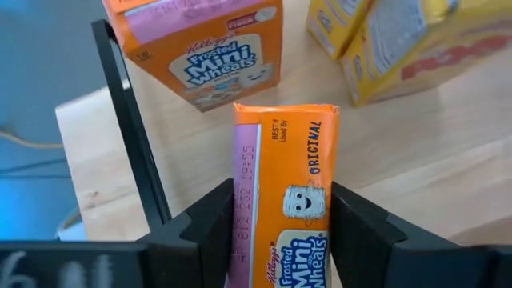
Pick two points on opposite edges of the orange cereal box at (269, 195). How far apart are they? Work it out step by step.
True span ≈ 3.1 cm
Endpoints: (234, 194), (329, 198)
Span in pixels = sqrt((329 - 234)^2 + (198 - 194)^2) = 95 px
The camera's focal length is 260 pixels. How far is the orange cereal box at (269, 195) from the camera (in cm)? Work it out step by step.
Depth = focal length * true span / span in pixels = 260 * 3.1 / 95 = 8.5 cm
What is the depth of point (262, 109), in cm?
8.4
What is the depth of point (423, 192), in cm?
34.0
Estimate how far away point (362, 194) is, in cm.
34.6
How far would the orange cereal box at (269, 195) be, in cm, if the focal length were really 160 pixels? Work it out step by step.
Depth = focal length * true span / span in pixels = 160 * 3.1 / 95 = 5.2 cm
